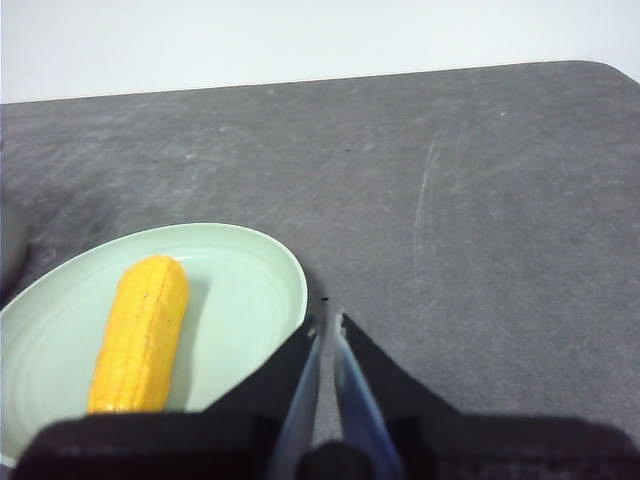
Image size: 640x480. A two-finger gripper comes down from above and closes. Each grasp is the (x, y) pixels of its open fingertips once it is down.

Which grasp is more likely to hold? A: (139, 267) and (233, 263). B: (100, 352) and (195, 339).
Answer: B

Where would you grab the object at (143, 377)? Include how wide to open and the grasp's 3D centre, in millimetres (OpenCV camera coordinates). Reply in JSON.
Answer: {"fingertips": [[72, 388], [214, 311]], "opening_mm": 88, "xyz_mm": [-109, 66, 274]}

